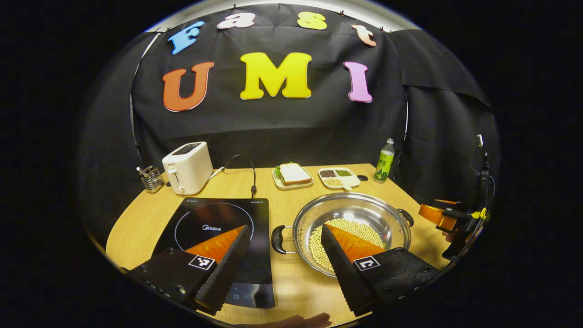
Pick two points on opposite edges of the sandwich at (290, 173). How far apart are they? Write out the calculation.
Real size ≈ 10.8 cm
Endpoints: (279, 175), (306, 171)
Size in the image = √((306 - 279)² + (175 - 171)²) = 27 px
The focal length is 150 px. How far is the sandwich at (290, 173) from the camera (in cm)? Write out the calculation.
Distance = focal length · real size / size in the image = 150 · 10.8 / 27 = 60.0 cm
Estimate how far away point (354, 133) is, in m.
0.720
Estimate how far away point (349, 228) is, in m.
0.294
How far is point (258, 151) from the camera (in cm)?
70.1
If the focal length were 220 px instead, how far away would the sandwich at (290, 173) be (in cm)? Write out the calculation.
Distance = focal length · real size / size in the image = 220 · 10.8 / 27 = 88.0 cm
